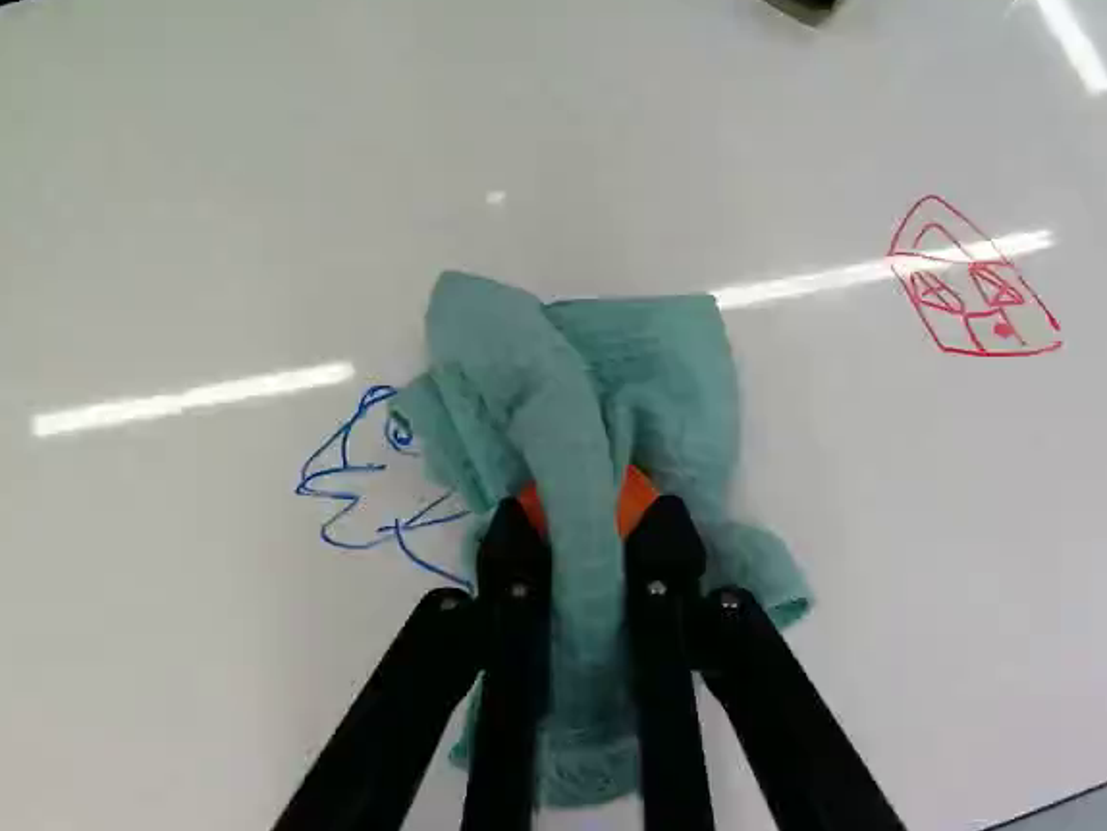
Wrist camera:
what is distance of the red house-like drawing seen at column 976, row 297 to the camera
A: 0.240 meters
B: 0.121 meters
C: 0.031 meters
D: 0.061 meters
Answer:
A
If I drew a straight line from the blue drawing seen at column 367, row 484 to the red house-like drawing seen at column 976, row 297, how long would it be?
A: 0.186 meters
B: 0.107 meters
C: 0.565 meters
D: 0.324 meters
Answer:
D
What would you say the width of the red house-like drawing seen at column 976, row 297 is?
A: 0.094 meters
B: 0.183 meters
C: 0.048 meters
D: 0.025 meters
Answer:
A
